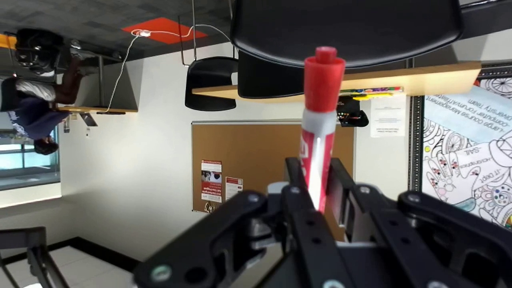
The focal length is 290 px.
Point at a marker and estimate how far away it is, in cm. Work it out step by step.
Position in the image: (320, 120)
Opposite edges: (301, 126), (335, 131)
Apparent size = sqrt((335 - 301)**2 + (131 - 126)**2) = 34 px
True size ~ 1.7 cm
Depth = focal length * true size / apparent size = 290 * 1.7 / 34 = 14.5 cm
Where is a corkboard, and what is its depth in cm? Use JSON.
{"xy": [240, 151], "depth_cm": 293.9}
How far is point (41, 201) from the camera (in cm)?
468.7
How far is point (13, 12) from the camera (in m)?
2.464
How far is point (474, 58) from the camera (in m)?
1.864
